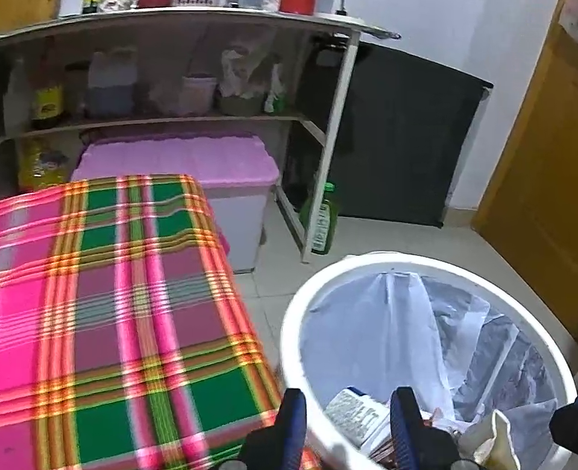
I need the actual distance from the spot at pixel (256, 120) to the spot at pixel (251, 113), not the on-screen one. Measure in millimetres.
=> 137mm
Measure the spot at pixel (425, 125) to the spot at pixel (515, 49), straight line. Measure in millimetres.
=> 530mm
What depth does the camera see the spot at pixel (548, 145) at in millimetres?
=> 1152mm
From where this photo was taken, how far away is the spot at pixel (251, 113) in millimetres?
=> 1123mm
